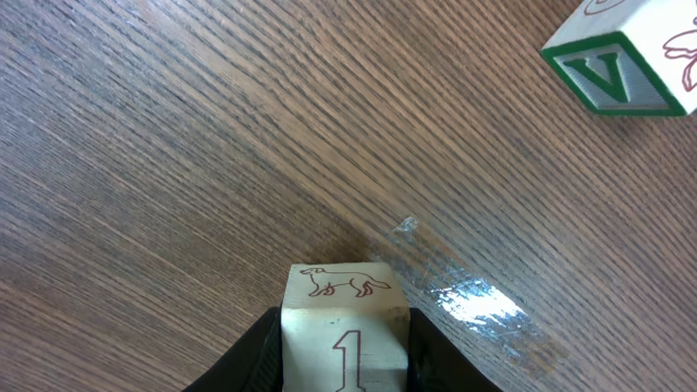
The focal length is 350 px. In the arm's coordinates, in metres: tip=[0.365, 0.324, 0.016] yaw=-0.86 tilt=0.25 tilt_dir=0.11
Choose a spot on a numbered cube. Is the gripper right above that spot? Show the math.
Numbered cube: pixel (344, 310)
Where the gripper would land: (344, 324)
Error right in the image: about -0.002 m
Error up in the image: about 0.010 m
Image right, in the arm's axes = (cos(yaw), sin(yaw)) = (cos(-0.86), sin(-0.86)) = (0.652, -0.758)
Image up, in the arm's axes = (-sin(yaw), cos(yaw)) = (0.758, 0.652)
Move = error right * image right + error up * image up = -0.002 * (0.652, -0.758) + 0.010 * (0.758, 0.652) = (0.006, 0.008) m
Target = tip + move = (0.365, 0.324) + (0.006, 0.008) = (0.371, 0.332) m
Length of the move = sqrt(0.006^2 + 0.008^2) = 0.010 m
Lined up (within 0.02 m)? 0.010 < 0.02, so yes
